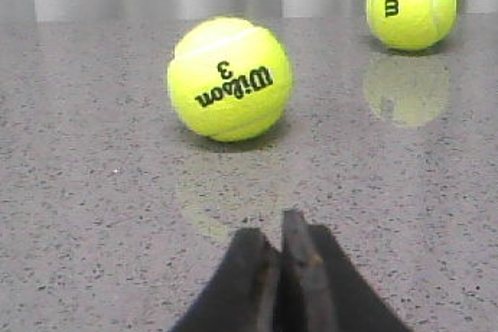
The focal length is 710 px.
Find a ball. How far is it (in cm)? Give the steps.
Pixel: (228, 80)
Opposite edges: (170, 60), (288, 100)
Apparent span = sqrt((288 - 170)^2 + (100 - 60)^2) = 125 px
True span ≈ 6.7 cm
Distance = focal length * true span / apparent span = 710 * 6.7 / 125 = 38.1 cm
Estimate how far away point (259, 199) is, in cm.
33.6
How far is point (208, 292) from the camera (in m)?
0.097
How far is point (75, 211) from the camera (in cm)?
33.0
